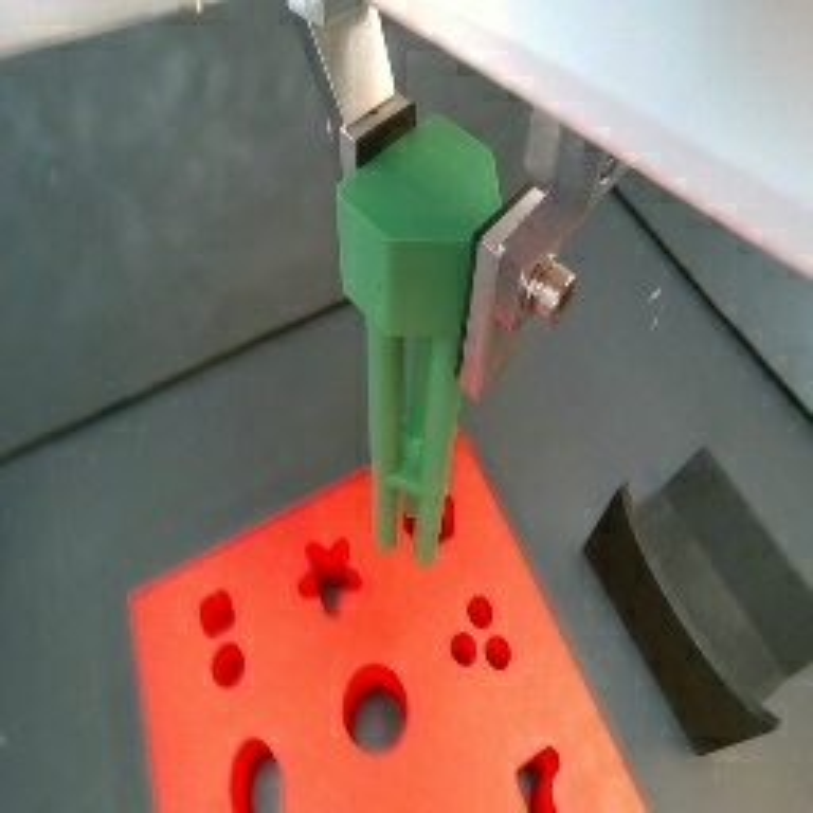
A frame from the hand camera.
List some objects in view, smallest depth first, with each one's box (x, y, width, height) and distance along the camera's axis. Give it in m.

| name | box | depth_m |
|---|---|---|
| red board with holes | [130, 441, 515, 372] | 0.291 |
| black curved block | [584, 451, 229, 302] | 0.349 |

